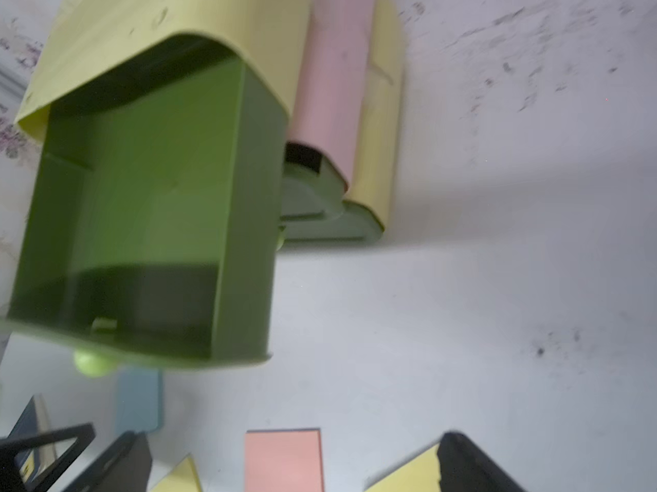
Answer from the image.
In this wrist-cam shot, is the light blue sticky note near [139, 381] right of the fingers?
No
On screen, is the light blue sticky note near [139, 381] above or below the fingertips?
Above.
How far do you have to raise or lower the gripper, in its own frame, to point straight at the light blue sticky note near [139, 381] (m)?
0.23 meters down.
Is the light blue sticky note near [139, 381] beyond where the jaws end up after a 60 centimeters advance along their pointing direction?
No
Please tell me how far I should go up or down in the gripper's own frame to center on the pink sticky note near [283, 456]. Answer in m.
0.19 meters down.
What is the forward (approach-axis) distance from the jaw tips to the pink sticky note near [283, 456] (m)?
0.13 meters forward.
